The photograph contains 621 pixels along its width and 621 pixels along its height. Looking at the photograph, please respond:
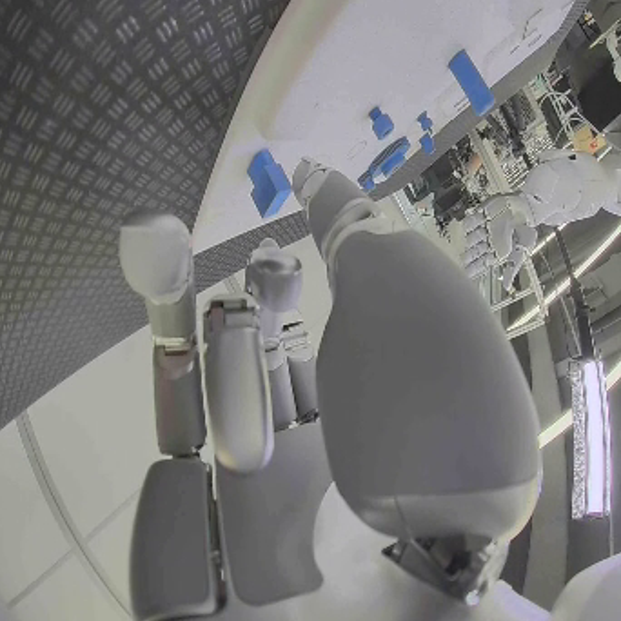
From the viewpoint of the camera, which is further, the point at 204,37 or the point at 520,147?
the point at 520,147

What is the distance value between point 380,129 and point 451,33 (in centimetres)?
6.9

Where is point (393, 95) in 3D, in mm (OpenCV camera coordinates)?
(56, -121, 138)

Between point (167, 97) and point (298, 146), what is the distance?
0.088 metres

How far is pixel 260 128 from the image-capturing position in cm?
10.2

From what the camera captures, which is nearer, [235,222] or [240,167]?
[240,167]

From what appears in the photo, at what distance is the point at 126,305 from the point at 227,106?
17.1 cm

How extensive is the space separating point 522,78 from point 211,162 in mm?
666

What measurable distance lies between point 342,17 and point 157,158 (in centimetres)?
9.4

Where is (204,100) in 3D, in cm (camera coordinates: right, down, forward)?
(-4.8, -7.0, 8.5)

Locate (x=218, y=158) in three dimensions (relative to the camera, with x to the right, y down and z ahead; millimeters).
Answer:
(-52, -65, 121)

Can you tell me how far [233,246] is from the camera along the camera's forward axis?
0.871 ft

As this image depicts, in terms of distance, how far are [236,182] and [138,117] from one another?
81 millimetres

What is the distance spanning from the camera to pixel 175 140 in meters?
0.093

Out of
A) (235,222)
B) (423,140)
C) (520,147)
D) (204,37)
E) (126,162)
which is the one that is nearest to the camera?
(204,37)

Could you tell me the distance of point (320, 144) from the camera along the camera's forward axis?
156 mm

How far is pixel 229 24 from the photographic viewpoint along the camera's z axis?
0.061m

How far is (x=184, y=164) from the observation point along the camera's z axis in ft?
0.362

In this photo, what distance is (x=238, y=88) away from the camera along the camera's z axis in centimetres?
9.0

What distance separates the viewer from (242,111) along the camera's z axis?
9.8 cm

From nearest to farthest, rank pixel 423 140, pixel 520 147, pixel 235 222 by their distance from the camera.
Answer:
pixel 235 222
pixel 423 140
pixel 520 147

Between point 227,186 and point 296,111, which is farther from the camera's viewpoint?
point 227,186

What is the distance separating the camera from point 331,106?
114mm
